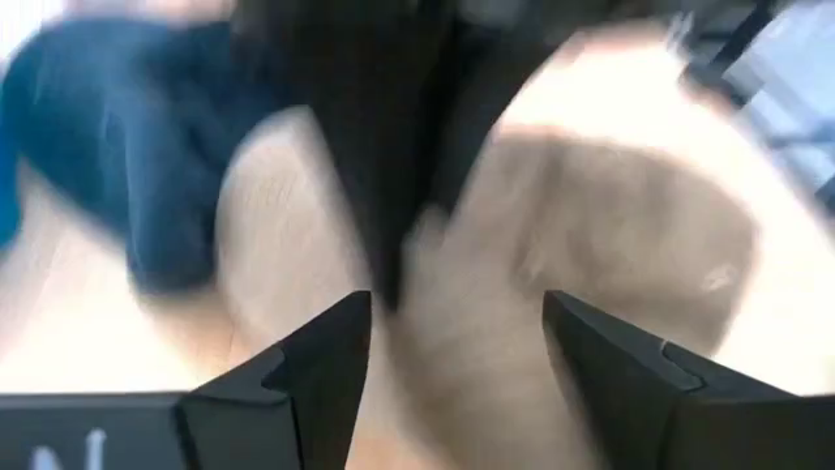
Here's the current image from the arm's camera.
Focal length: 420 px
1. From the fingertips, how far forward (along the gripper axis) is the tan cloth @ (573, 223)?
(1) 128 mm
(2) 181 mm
1
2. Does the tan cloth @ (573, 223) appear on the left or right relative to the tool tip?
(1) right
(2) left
1
